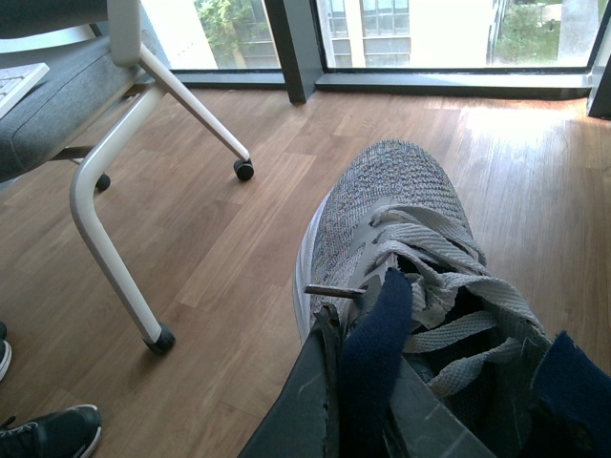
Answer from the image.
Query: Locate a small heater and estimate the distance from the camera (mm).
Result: I'd need a view that shows the small heater, and this one doesn't.
